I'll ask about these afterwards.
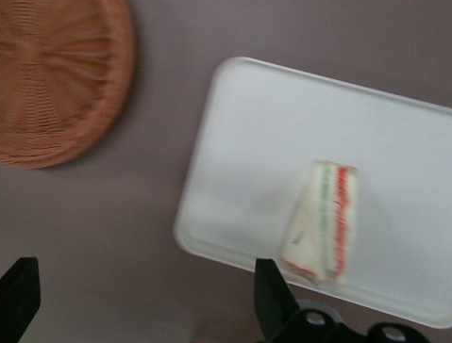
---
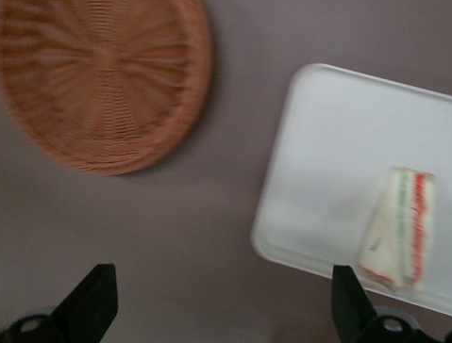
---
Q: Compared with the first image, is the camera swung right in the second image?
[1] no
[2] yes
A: 1
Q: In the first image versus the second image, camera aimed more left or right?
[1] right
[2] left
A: 1
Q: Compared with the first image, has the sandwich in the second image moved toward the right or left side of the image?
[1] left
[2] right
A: 2
